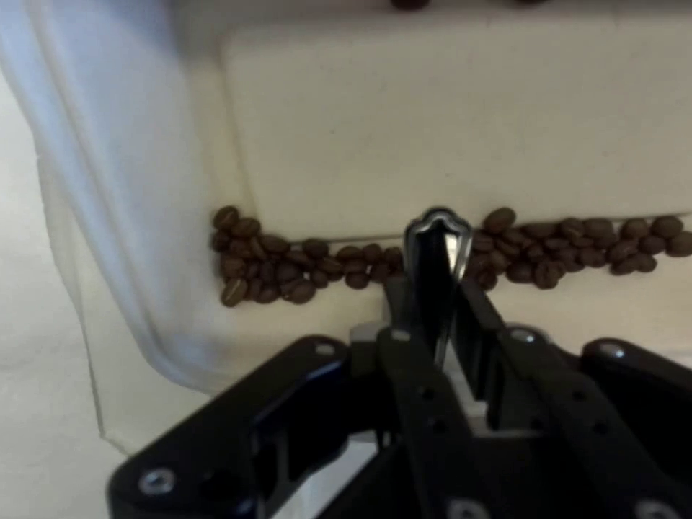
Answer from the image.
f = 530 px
**Question:** Depth of the white tray at 480,123 from the viewer?
**Answer:** 17 centimeters

**Question:** Quick check: how far is the spoon at 455,250 from the spot at 487,89?
**Answer:** 5 centimeters

**Question:** Is the spoon at 455,250 less than 30 centimeters away from where the picture was taken?
**Answer:** yep

**Question:** Is the spot at 75,148 nearer to the camera than the spot at 587,464, or the other way round?
**Answer:** the spot at 587,464

**Question:** Which is nearer to the camera, would you say: the spot at 233,160 or the spot at 41,294?
**Answer:** the spot at 233,160

**Question:** camera to the spot at 440,180 distance pls
**Answer:** 18 centimeters

**Question:** Check whether the distance from the camera to the spot at 525,185 exceeds 8 centimeters.
**Answer:** yep

**Question:** depth of the spot at 487,89
**Answer:** 16 centimeters

